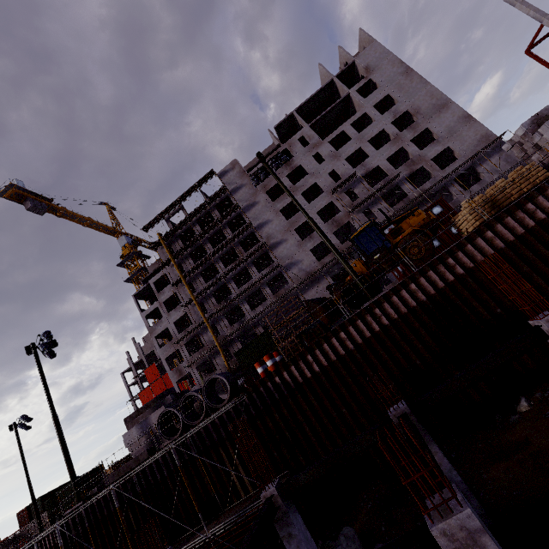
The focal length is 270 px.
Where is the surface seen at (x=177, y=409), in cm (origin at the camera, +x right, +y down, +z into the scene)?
(-563, 781, 1587)

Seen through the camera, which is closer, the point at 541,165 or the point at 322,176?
the point at 541,165

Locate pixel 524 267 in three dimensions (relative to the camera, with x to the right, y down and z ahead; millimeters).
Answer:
(10696, -312, 11742)

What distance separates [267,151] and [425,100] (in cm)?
2731

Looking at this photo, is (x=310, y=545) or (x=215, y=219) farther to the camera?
(x=215, y=219)

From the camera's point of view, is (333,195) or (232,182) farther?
(232,182)

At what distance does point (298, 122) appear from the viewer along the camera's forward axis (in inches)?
1781

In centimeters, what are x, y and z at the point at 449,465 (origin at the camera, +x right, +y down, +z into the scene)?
(493, 536, 771)

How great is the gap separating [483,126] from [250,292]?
38.0 m

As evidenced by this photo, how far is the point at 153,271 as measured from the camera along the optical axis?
170 ft

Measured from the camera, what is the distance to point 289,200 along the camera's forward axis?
1640 inches

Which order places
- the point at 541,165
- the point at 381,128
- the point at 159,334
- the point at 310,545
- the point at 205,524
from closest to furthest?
the point at 310,545 → the point at 205,524 → the point at 541,165 → the point at 381,128 → the point at 159,334

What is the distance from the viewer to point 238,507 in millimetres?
12633

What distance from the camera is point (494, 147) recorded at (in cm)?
3481

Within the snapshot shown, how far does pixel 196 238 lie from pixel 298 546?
40.4m

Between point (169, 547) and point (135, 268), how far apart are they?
59.0 m

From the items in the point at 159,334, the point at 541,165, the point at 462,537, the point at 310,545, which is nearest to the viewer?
the point at 462,537

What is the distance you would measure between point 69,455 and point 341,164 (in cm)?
4265

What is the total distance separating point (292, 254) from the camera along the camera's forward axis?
131 ft

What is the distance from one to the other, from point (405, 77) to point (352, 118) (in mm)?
9142

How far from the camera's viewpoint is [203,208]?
4538cm

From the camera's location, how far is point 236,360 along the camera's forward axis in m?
37.7

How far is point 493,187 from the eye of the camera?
13773mm
